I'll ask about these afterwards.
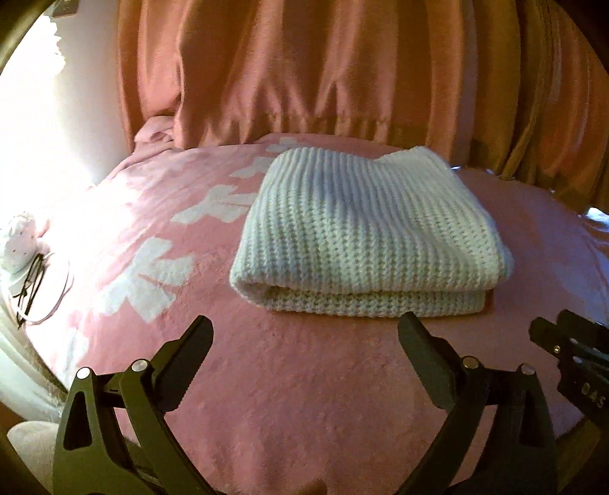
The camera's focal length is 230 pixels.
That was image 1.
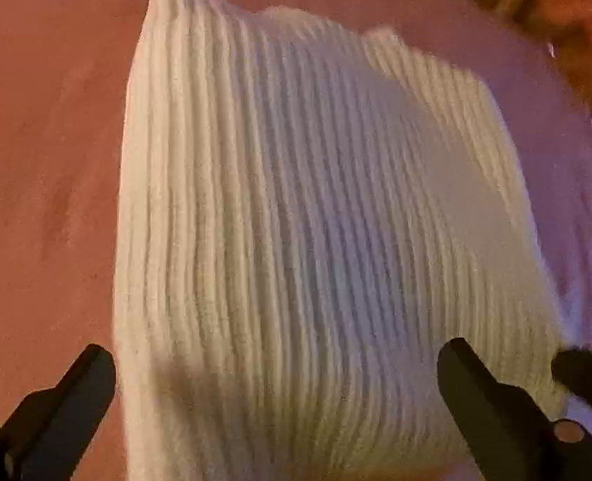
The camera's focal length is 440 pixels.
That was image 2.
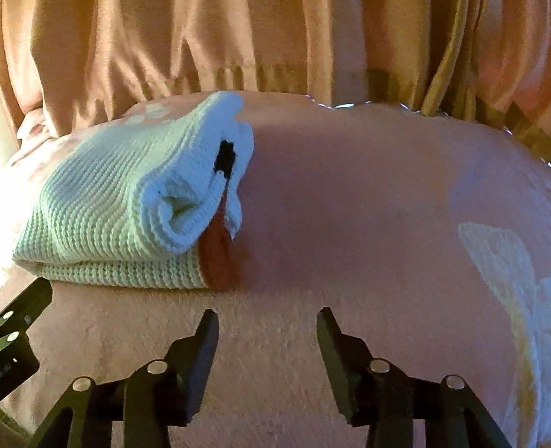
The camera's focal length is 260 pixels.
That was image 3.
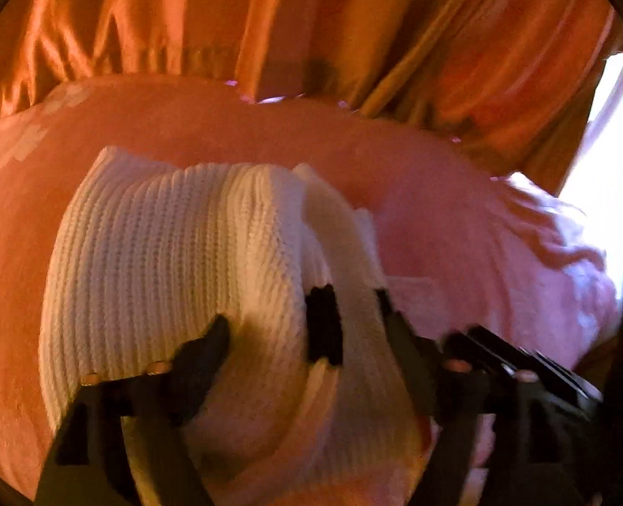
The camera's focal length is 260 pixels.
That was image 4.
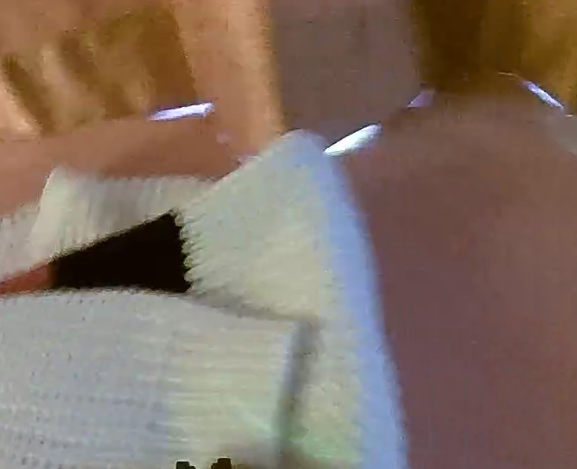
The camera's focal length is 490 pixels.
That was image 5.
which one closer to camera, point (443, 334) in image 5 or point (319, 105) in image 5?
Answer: Point (443, 334) in image 5.
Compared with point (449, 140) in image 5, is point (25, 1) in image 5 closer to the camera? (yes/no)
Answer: Yes.
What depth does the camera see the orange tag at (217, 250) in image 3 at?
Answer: 17.2 centimeters.
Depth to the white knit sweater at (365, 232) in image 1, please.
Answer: 15.3 centimeters.
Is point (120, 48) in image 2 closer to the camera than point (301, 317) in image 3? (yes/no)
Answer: No.
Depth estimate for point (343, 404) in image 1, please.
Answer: 12.3 centimeters.
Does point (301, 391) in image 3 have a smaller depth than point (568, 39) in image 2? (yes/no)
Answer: Yes.
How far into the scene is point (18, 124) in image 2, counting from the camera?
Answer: 17.7 centimeters.
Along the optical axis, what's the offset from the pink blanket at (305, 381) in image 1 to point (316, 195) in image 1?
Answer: 4.2 centimeters.
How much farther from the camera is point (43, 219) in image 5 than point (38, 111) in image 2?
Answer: 5.0 centimeters.
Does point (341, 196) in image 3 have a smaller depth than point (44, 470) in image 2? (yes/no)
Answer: No.
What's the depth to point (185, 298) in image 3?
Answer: 16.9 centimeters.
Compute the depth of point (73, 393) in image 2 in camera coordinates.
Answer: 8.3 centimeters.
